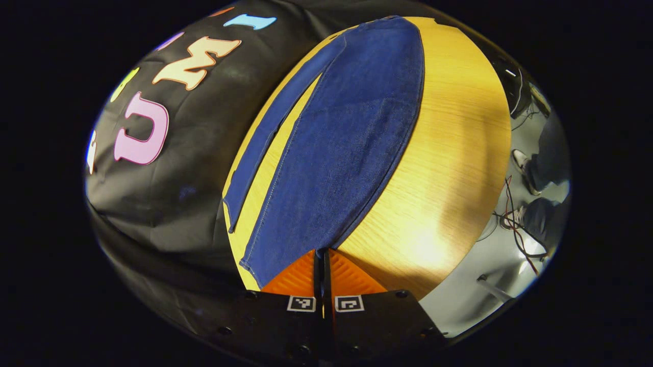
(1) The wooden bench at [449, 168] is less than 6 centimeters from camera, true? Yes or no?
Solution: No.
(2) Quick one: depth of the jeans at [347, 137]? Measure in centimeters.
Solution: 16.0 centimeters.
(3) By how much does the camera's distance to point [216, 158] exceed its distance to point [239, 230]? Measure in centimeters.
Solution: 25.3 centimeters.
(4) What distance separates point [351, 219] from the wooden bench at [449, 168]? Measure in centimeters.
Solution: 9.0 centimeters.
